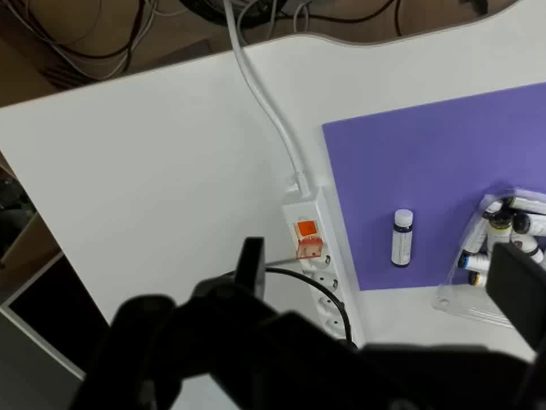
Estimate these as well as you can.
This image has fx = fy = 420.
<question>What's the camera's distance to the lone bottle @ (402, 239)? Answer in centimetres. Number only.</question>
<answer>51.7</answer>
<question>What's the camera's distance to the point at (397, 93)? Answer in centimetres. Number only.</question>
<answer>45.6</answer>
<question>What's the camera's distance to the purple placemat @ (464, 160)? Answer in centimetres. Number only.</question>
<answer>47.3</answer>
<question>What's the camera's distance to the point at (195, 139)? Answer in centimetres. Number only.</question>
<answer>54.8</answer>
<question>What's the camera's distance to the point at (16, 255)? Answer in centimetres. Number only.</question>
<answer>141.2</answer>
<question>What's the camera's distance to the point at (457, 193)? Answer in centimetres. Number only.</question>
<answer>49.5</answer>
